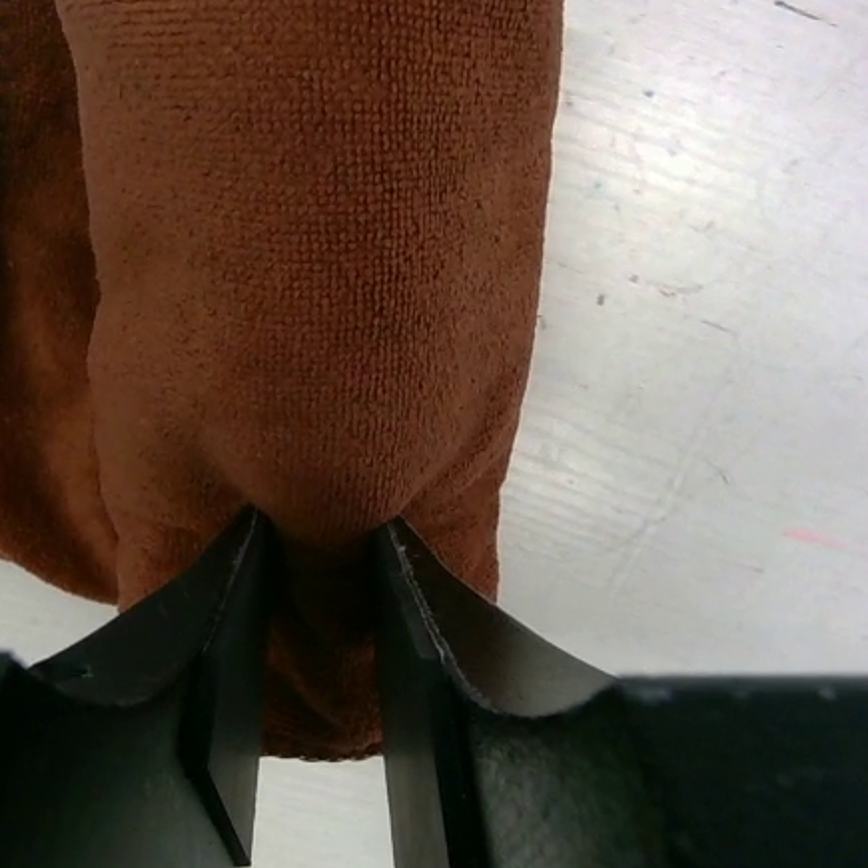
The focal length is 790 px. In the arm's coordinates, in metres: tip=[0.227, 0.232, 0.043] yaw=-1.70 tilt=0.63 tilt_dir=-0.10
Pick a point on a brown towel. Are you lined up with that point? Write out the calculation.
Brown towel: at (264, 154)
Going straight down, the gripper lands at: (320, 525)
Offset right in the picture ≈ -0.006 m
Offset up in the picture ≈ 0.065 m
Picture right, in the arm's axes = (cos(yaw), sin(yaw)) = (cos(-1.70), sin(-1.70)) = (-0.129, -0.992)
Picture up, in the arm's axes = (-sin(yaw), cos(yaw)) = (0.992, -0.129)
Move = offset right · picture right + offset up · picture up = -0.006 · (-0.129, -0.992) + 0.065 · (0.992, -0.129) = (0.065, -0.002) m
New position = tip + move = (0.227, 0.232) + (0.065, -0.002) = (0.292, 0.230) m
Distance to move = √(0.065² + (-0.002)²) = 0.065 m
Lined up (within 0.02 m)? 0.065 ≥ 0.02, so no
